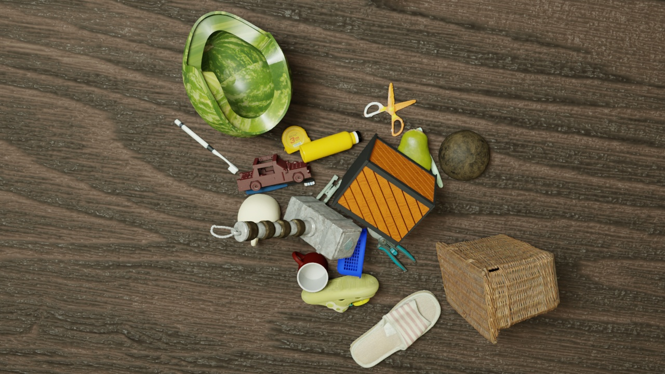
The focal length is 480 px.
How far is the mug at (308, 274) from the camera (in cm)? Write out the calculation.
Edges: (310, 252), (310, 292)
Actual size parallel to the image plane ≈ 9.6 cm
Size in pixels = 292 − 252 = 40 px
Depth = focal length × actual size ÷ size in pixels = 480 × 9.6 ÷ 40 = 115.2 cm
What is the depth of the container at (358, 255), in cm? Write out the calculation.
Edges: (364, 228), (357, 277)
Actual size parallel to the image plane ≈ 11.8 cm
Size in pixels = √((364 − 357)² + (277 − 228)²) = 49 px
Depth = focal length × actual size ÷ size in pixels = 480 × 11.8 ÷ 49 = 115.6 cm
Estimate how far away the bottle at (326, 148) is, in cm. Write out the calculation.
Edges: (300, 154), (360, 135)
Actual size parallel to the image plane ≈ 14.7 cm
Size in pixels = √((360 − 300)² + (154 − 135)²) = 63 px
Depth = focal length × actual size ÷ size in pixels = 480 × 14.7 ÷ 63 = 112.0 cm
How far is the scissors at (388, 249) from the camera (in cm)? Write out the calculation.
Edges: (367, 228), (415, 261)
Actual size parallel to the image plane ≈ 14.4 cm
Size in pixels = √((415 − 367)² + (261 − 228)²) = 58 px
Depth = focal length × actual size ÷ size in pixels = 480 × 14.4 ÷ 58 = 119.2 cm
